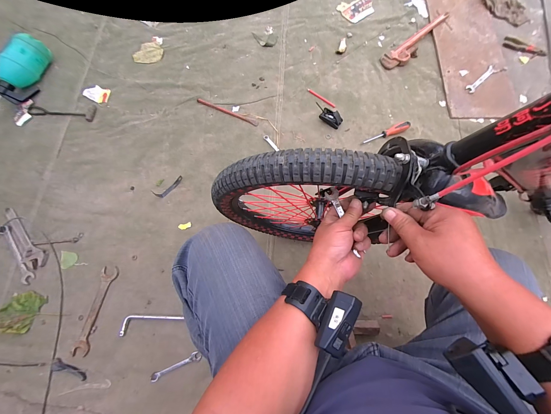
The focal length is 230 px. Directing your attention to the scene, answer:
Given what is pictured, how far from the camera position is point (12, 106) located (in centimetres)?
85.6

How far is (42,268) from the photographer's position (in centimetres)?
77.1

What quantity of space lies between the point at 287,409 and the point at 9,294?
40.78 inches

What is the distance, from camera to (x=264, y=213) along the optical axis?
67.0cm

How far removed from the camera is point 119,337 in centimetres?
72.2

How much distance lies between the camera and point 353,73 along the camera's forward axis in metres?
0.98

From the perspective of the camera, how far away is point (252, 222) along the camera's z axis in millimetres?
677

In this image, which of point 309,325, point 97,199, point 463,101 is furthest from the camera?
point 463,101

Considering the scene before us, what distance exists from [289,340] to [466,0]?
155.9 cm

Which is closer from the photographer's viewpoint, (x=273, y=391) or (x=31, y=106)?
(x=273, y=391)

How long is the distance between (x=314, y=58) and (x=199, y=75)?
489 mm

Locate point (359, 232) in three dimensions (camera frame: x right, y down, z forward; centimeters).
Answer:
(12.7, 3.9, 35.5)

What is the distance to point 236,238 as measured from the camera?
1.277ft

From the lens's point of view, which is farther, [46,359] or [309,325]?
[46,359]

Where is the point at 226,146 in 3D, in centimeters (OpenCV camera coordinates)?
(-18.9, -23.2, 89.9)

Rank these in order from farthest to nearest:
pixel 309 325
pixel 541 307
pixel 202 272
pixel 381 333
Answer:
pixel 381 333
pixel 202 272
pixel 309 325
pixel 541 307

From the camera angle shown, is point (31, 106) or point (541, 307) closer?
point (541, 307)

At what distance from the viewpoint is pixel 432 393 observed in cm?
24.4

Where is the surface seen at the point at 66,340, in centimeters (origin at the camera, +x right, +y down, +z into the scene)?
(-65.4, 41.9, 73.5)

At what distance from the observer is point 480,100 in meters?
0.91

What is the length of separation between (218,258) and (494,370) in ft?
1.07

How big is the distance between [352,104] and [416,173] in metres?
0.74

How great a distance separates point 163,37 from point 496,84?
1394mm
